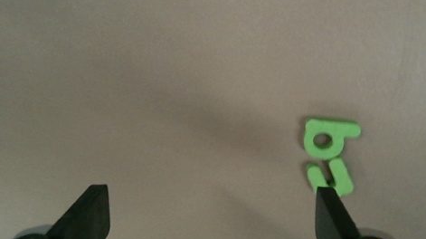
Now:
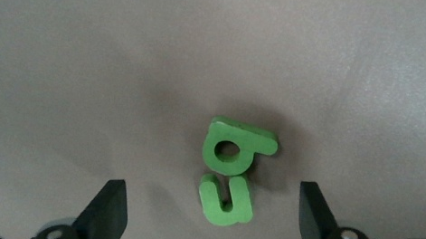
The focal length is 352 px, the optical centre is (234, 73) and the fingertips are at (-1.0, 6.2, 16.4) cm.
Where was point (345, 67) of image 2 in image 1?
[398, 59]
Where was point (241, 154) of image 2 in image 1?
[333, 141]
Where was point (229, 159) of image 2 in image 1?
[325, 147]
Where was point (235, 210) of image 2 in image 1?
[339, 185]
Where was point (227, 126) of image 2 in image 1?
[319, 122]
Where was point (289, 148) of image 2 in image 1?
[370, 129]
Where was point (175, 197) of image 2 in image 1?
[289, 184]
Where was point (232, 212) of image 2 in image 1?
[337, 187]
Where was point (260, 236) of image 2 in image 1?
[362, 203]
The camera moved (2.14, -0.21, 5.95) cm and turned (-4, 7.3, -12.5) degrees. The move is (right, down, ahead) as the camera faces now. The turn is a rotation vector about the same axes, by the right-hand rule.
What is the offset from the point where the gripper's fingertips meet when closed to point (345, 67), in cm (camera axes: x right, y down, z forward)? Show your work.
Match in image 1: (398, 59)
Lens distortion: small
Corrected for the turn = (398, 59) rotated by (4, -7.3, 12.5) degrees = (349, 65)
Shift in x = 349 - 345 = 4 px, too small to triangulate
Depth ≈ 15.9 cm
Right of the camera = (x - centre x) * depth / focal length = (345 - 234) * 15.9 / 352 = 5.0 cm
Down from the camera = (y - centre y) * depth / focal length = (67 - 73) * 15.9 / 352 = -0.3 cm
From the fingertips = (right, down, depth) - fingertips = (5.0, -0.3, 15.9) - (-1.0, 6.2, 16.4) = (6.0, -6.5, -0.5) cm
Between the fingers? no
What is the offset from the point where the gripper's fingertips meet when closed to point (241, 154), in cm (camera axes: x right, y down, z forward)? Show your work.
Match in image 1: (333, 141)
Lens distortion: small
Corrected for the turn = (333, 141) rotated by (4, -7.3, 12.5) degrees = (272, 129)
Shift in x = 272 - 241 = 31 px
Pixels from centre = 272 - 234 = 38 px
Depth = (focal length * move right - pixels from centre * move ahead) / shift = (352 * 2.14 - 38 * 5.95) / 31 = (753.28 - 226.1) / 31 = 527.18 / 31 = 17.0 cm
Right of the camera = (x - centre x) * depth / focal length = (241 - 234) * 17.0 / 352 = 0.3 cm
Down from the camera = (y - centre y) * depth / focal length = (154 - 73) * 17.0 / 352 = 3.9 cm
From the fingertips = (right, down, depth) - fingertips = (0.3, 3.9, 17.0) - (-1.0, 6.2, 16.4) = (1.3, -2.3, 0.6) cm
Between the fingers? no
